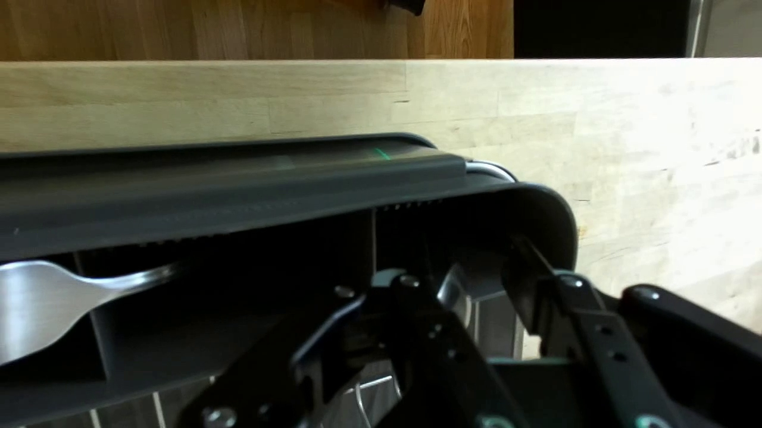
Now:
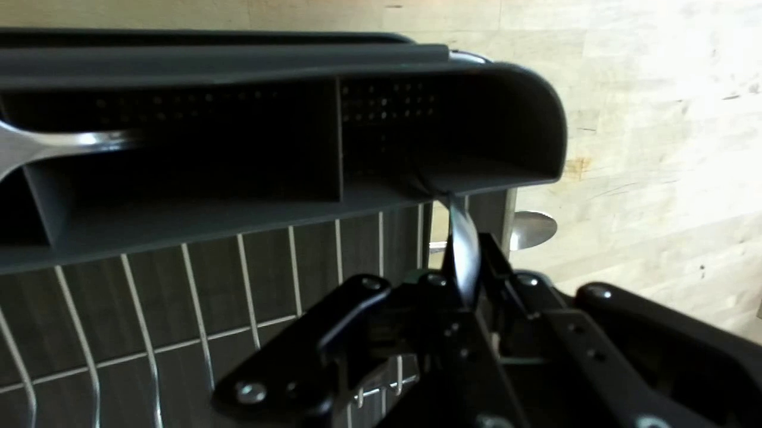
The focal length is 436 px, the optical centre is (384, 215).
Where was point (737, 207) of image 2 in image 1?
[726, 263]
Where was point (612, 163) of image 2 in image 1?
[607, 230]
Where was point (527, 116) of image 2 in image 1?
[540, 219]
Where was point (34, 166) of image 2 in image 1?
[99, 309]
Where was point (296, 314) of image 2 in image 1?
hidden
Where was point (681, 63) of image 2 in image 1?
[664, 136]
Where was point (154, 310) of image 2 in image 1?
[174, 407]
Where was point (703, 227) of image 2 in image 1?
[696, 285]
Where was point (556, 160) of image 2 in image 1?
[569, 260]
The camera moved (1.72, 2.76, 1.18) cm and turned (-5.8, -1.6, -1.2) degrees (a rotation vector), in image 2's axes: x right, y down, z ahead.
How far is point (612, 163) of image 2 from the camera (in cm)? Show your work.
In image 1: (607, 230)
Lens distortion: small
Corrected for the turn = (607, 230) rotated by (5.8, 1.6, 1.2) degrees = (623, 191)
Disparity in y = 191 - 163 = 28 px
Pixels from centre = 191 - 215 = -24 px
Depth = (focal length · move down - pixels from centre · move ahead) / disparity = (436 · 2.76 - (-24) · 1.18) / 28 = (1203.36 - (-28.32)) / 28 = 1231.68 / 28 = 44.0 cm
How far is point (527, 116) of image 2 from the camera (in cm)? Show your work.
In image 1: (540, 219)
Lens distortion: small
Corrected for the turn = (540, 219) rotated by (5.8, 1.6, 1.2) degrees = (555, 178)
Disparity in y = 178 - 116 = 62 px
Pixels from centre = 178 - 215 = -37 px
Depth = (focal length · move down - pixels from centre · move ahead) / disparity = (436 · 2.76 - (-37) · 1.18) / 62 = (1203.36 - (-43.66)) / 62 = 1247.02 / 62 = 20.1 cm
